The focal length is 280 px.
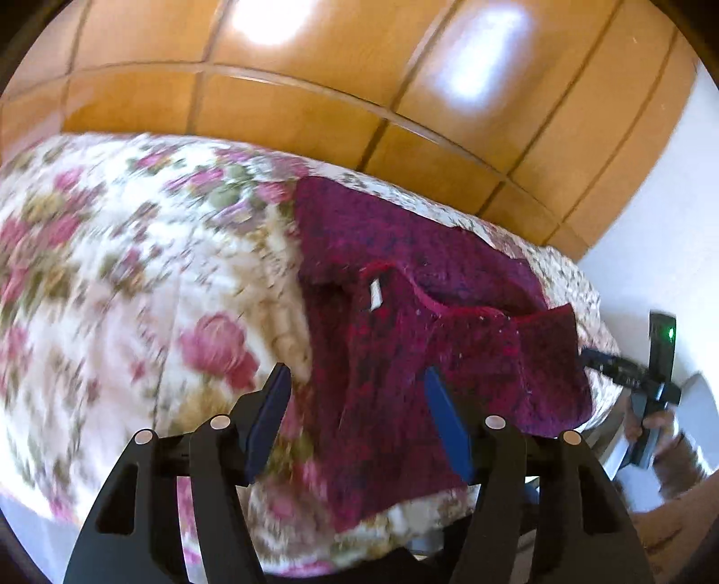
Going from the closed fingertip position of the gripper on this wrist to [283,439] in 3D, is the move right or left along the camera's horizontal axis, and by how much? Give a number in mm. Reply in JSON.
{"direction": "left", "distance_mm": 51}

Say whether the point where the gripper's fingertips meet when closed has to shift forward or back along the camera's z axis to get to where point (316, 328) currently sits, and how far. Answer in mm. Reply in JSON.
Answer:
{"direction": "forward", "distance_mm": 102}

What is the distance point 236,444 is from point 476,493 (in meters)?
0.24

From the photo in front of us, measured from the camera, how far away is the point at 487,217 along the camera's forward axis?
0.75m

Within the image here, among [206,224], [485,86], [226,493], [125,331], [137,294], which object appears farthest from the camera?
[485,86]

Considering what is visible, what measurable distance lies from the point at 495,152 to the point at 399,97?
0.30 meters

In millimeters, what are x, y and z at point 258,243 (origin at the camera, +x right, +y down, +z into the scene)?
(-111, -63, 288)

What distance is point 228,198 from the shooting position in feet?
1.02

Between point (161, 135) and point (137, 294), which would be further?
point (161, 135)

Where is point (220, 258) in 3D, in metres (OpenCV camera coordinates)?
(-0.138, -0.042, 0.250)

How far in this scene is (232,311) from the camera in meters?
0.22

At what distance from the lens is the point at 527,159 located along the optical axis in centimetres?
59.4

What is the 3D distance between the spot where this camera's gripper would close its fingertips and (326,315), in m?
0.11

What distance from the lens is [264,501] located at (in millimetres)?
132

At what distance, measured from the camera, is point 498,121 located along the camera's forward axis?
50.5 cm

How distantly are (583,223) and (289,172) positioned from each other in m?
1.12

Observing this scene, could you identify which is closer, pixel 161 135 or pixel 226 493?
pixel 226 493

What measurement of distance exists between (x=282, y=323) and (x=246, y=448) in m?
0.17

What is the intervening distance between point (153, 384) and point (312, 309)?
151mm

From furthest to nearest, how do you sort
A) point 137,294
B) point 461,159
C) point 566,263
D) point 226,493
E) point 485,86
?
point 566,263 → point 461,159 → point 485,86 → point 137,294 → point 226,493

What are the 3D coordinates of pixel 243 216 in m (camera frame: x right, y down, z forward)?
(-0.140, -0.101, 0.303)

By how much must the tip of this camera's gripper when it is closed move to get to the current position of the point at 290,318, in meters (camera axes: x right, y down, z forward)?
(-0.060, -0.018, 0.110)

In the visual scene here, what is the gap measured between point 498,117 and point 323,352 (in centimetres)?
66.2

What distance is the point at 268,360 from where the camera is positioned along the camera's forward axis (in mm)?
203

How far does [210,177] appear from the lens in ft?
1.05

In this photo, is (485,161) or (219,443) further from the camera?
(485,161)

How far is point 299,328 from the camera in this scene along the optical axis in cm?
23.8
